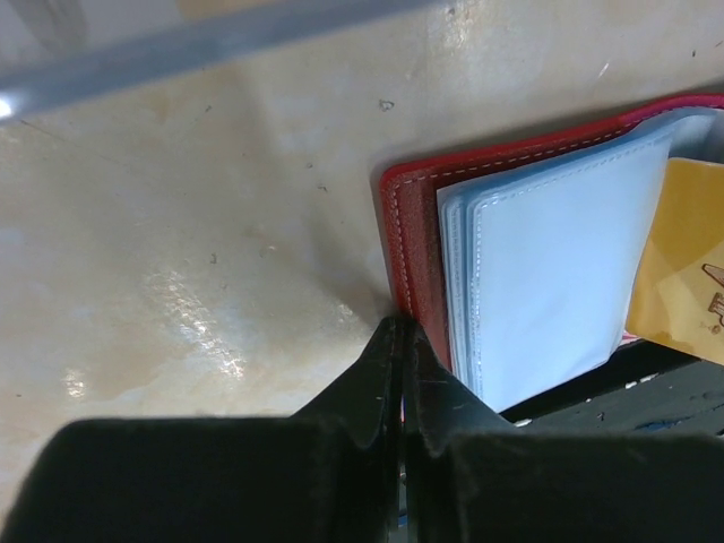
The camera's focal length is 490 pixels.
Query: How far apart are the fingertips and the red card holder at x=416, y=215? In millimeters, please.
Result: 46 millimeters.
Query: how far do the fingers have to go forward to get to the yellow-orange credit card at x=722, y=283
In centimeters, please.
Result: 0.6 centimeters in the pointing direction.
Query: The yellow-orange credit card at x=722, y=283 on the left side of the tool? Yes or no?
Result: no
